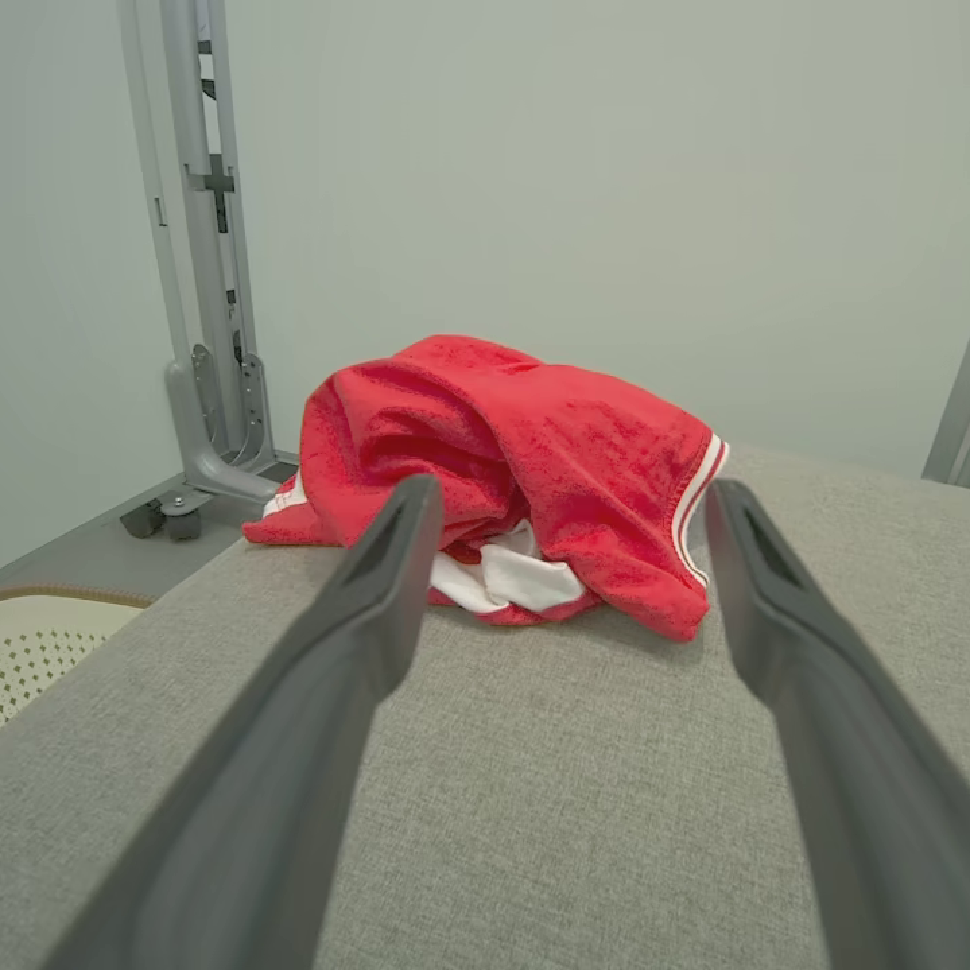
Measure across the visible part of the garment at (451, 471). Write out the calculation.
Actual span ≈ 20.3 cm
Edge pixels: (302, 430), (687, 538)
Span in the image = √((687 − 302)² + (538 − 430)²) = 400 px
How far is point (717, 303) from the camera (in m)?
0.801
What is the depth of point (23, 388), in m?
0.707
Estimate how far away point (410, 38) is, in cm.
77.6
